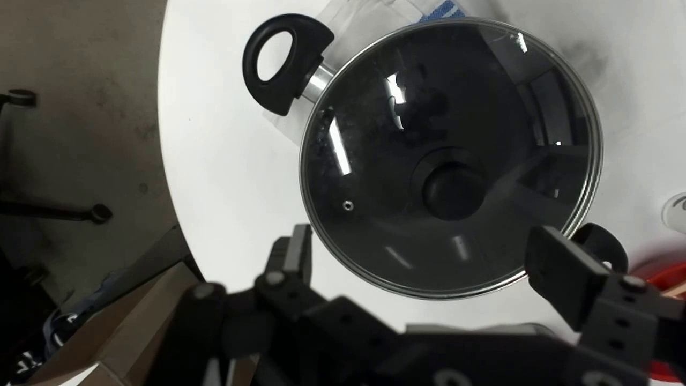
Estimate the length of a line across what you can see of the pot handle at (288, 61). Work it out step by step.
True span ≈ 5.5 cm
Edges: (249, 37), (311, 76)
Apparent span = √((311 - 249)² + (76 - 37)²) = 73 px
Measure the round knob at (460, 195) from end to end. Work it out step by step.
True span ≈ 4.3 cm
Edges: (425, 180), (480, 204)
Apparent span = √((480 - 425)² + (204 - 180)²) = 60 px
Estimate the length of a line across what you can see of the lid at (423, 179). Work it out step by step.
True span ≈ 24.5 cm
Edges: (336, 258), (559, 58)
Apparent span = √((559 - 336)² + (258 - 58)²) = 300 px
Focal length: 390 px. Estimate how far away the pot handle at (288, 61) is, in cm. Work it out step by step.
Depth = focal length × true span / apparent span = 390 × 5.5 / 73 = 29.4 cm
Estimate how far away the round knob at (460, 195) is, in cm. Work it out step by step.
Depth = focal length × true span / apparent span = 390 × 4.3 / 60 = 27.9 cm
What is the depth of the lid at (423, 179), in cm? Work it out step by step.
Depth = focal length × true span / apparent span = 390 × 24.5 / 300 = 31.9 cm
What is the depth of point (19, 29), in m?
1.056
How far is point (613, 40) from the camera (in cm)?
38.0
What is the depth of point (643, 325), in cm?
9.2
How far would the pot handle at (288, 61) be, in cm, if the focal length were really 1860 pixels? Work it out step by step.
Depth = focal length × true span / apparent span = 1860 × 5.5 / 73 = 140.1 cm
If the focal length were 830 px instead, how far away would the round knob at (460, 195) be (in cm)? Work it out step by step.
Depth = focal length × true span / apparent span = 830 × 4.3 / 60 = 59.5 cm
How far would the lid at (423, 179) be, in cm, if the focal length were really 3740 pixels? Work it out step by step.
Depth = focal length × true span / apparent span = 3740 × 24.5 / 300 = 305.4 cm
